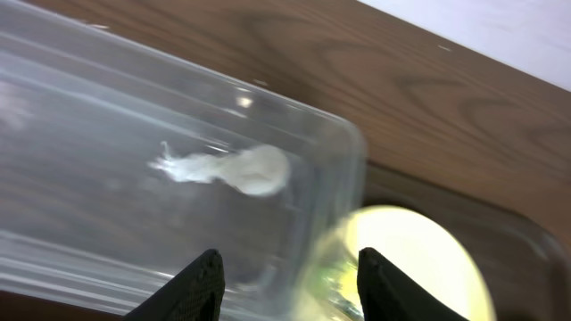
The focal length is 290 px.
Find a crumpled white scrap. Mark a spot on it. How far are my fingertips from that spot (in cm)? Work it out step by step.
Where the fingertips would meet: at (284, 263), depth ≈ 9.5 cm
Crumpled white scrap: at (241, 169), depth ≈ 25.6 cm
Forward = object depth − fingertip depth = 25.6 − 9.5 = 16.1 cm
Right of the fingertips ≈ -4.0 cm
Down from the fingertips ≈ -2.6 cm
Total distance = √(forward² + right² + down²) = √(16.1² + (-4.0)² + (-2.6)²) = 16.8 cm
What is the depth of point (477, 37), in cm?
37.3
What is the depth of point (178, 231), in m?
0.229
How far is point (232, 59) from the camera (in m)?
0.295
